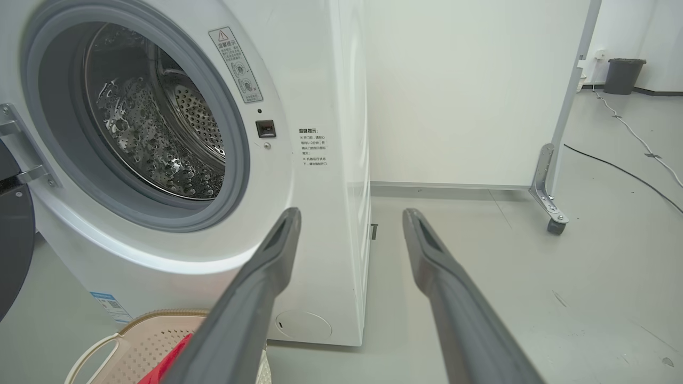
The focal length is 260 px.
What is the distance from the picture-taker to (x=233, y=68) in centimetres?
27.4

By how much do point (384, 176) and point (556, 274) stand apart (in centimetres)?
55.9

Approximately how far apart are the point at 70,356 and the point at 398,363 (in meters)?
0.716

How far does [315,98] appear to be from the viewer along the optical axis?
0.861ft

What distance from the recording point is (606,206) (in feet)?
2.765

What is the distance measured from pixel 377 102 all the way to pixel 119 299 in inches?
31.60

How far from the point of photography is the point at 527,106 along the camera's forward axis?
715mm

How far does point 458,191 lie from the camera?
1.005m

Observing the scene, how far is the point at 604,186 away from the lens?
945 millimetres

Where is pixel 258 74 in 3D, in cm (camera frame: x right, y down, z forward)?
(-8.6, -14.3, 27.3)

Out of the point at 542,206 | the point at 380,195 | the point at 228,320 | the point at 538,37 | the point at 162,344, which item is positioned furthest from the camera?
the point at 380,195

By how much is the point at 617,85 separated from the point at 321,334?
10.673 ft

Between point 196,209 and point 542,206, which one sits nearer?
point 196,209

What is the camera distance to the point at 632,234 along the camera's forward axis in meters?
0.724

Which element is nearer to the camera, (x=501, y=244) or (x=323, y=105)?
(x=323, y=105)

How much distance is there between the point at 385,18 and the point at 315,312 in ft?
2.360

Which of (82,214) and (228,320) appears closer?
(228,320)

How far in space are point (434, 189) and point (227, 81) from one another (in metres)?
0.900

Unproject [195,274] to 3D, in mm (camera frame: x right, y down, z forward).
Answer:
(-241, 107, 432)

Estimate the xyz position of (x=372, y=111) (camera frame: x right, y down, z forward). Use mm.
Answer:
(98, -307, 804)

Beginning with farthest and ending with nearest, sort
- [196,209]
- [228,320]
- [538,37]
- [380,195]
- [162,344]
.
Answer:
[380,195] → [538,37] → [162,344] → [196,209] → [228,320]

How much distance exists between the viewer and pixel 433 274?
0.082 metres

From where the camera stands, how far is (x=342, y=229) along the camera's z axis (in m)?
0.348
